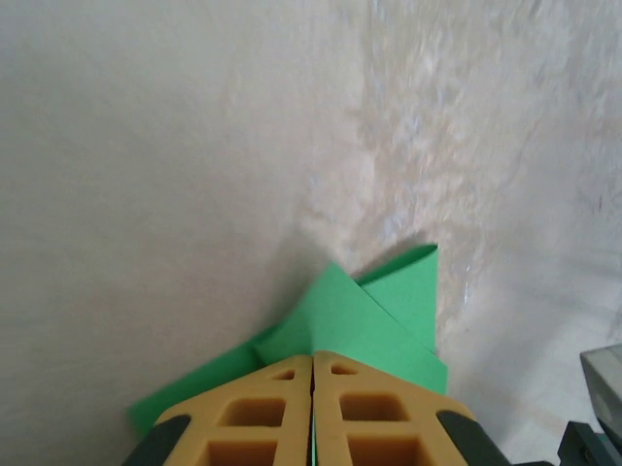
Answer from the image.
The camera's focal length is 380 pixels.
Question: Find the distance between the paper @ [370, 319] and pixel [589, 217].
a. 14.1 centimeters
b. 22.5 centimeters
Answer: b

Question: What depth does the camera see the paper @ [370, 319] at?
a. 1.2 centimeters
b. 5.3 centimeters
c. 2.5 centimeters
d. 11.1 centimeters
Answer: d

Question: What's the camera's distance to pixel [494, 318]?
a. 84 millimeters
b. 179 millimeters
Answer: b

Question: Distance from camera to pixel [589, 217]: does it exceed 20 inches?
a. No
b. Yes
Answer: a

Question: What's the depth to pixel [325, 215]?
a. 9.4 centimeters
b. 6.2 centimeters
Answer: a

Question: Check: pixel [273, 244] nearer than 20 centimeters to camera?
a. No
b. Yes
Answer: b

